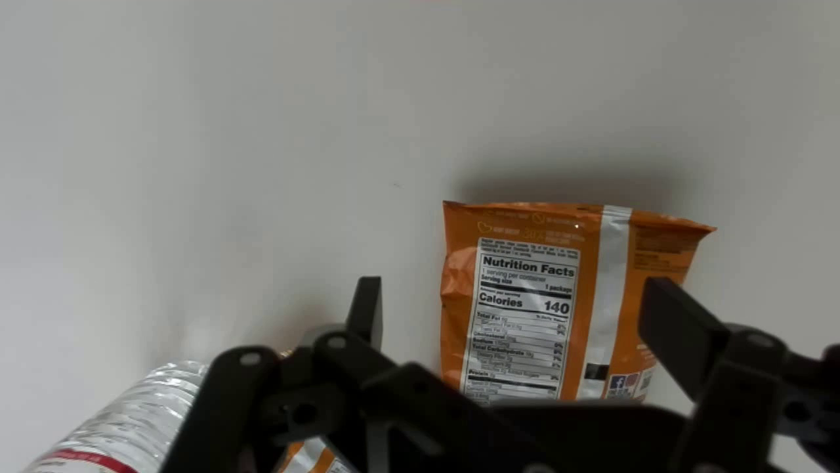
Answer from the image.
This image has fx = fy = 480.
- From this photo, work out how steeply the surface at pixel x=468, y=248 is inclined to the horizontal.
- 15 degrees
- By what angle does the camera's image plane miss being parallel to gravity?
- 81 degrees
